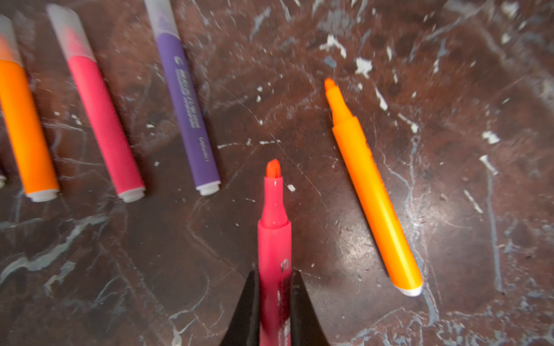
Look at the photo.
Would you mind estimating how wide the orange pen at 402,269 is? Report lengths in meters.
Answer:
0.015 metres.
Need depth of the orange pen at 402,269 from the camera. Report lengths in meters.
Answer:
0.106 metres.
